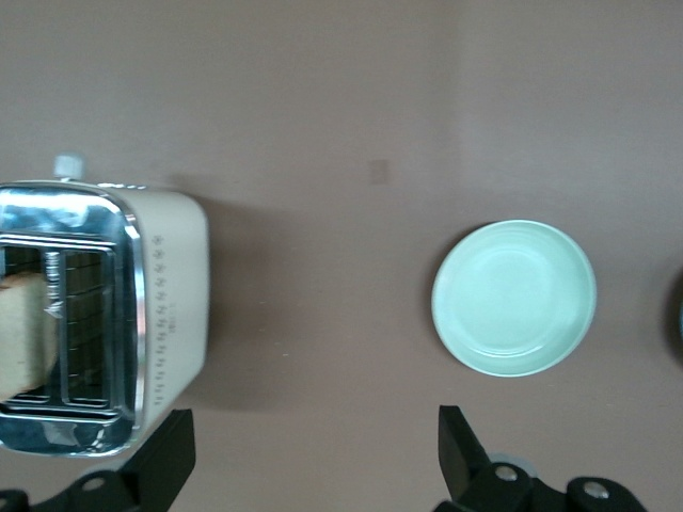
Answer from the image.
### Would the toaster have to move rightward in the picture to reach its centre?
Yes

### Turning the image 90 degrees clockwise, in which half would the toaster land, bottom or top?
Top

